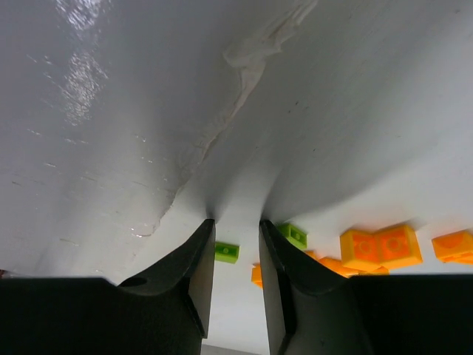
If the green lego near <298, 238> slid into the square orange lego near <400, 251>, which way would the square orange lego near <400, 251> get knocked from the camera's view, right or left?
right
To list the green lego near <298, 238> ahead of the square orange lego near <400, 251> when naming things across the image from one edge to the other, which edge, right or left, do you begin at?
left
